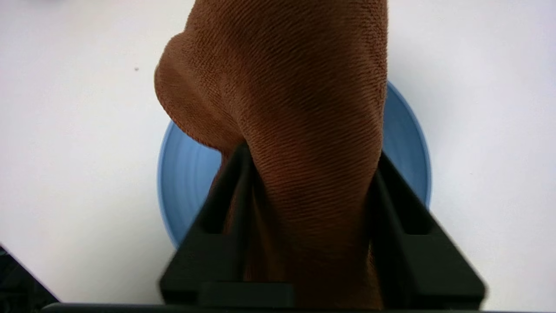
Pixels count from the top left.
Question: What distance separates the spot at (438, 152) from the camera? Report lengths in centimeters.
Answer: 22.8

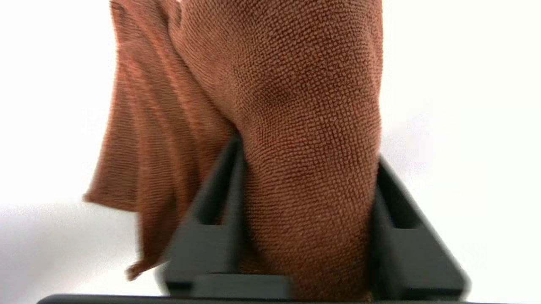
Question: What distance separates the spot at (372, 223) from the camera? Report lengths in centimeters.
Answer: 6.6

